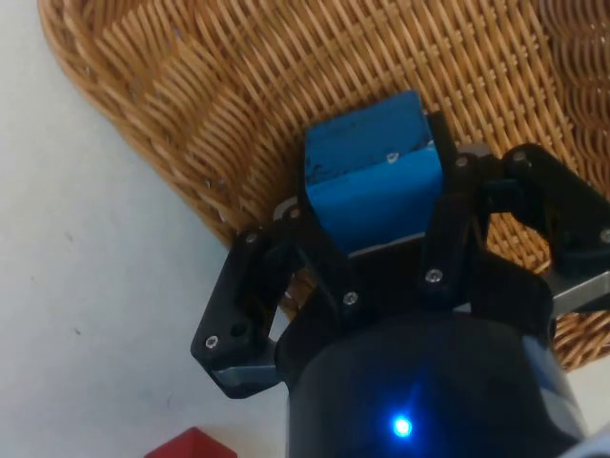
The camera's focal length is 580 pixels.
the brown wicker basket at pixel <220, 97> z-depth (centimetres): 24.1
